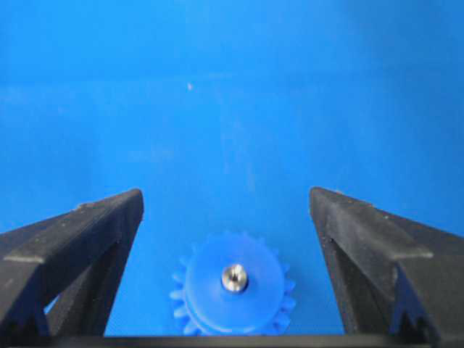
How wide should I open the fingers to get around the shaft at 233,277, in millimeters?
12 millimeters.
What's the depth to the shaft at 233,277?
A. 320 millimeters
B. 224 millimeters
B
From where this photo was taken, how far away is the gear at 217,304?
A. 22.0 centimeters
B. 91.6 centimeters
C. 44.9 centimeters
A
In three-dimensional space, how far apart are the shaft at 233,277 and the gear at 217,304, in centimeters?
1.5 centimeters.
